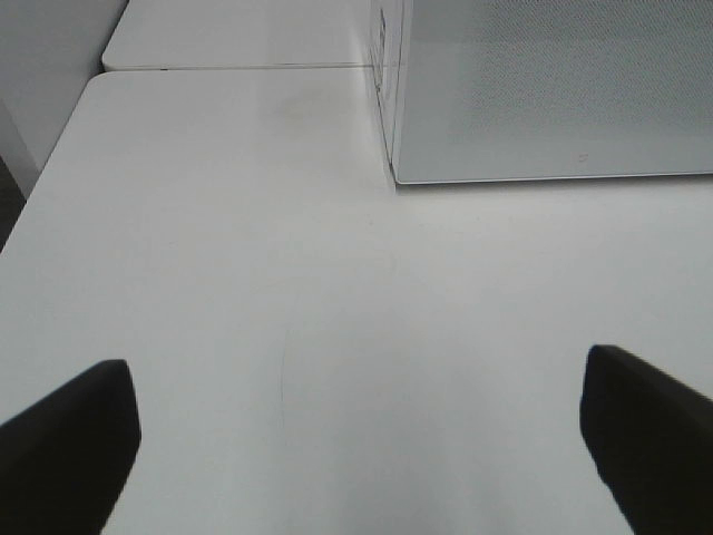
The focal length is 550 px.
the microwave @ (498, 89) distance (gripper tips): 399 millimeters
